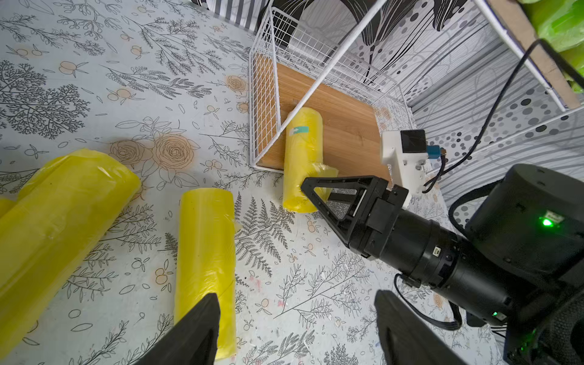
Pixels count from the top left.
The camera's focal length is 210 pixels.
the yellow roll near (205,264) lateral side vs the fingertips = Left.
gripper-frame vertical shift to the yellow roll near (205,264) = Down by 1.9 inches.
